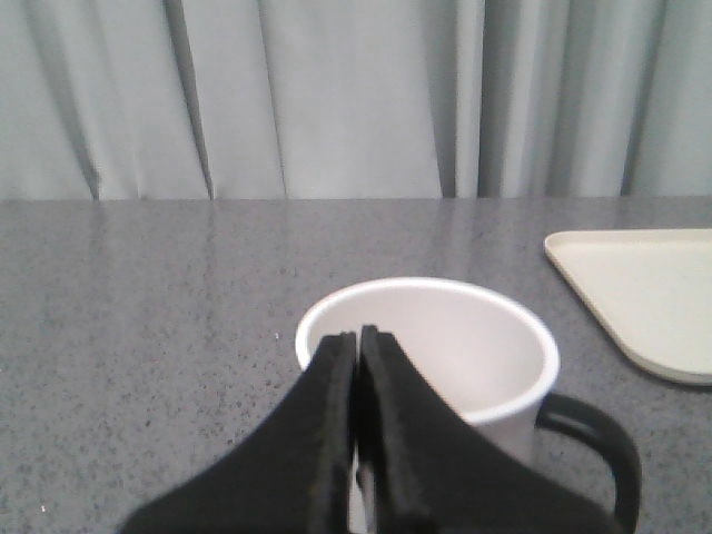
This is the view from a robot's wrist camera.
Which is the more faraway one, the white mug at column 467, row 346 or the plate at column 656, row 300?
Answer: the plate
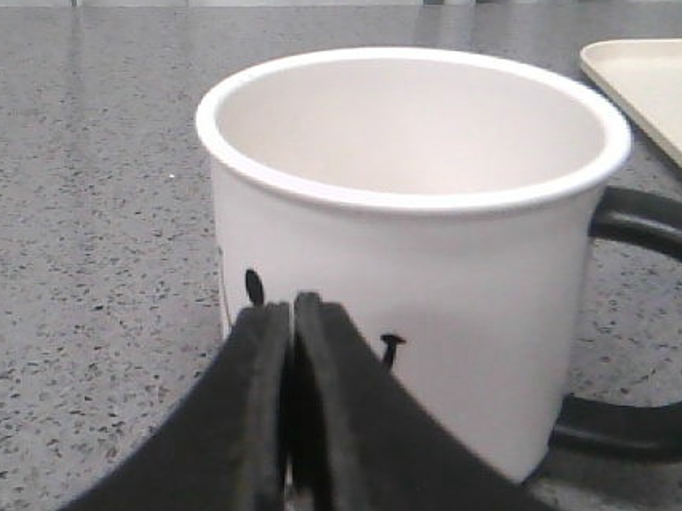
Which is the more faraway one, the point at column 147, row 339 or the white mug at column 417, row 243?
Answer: the point at column 147, row 339
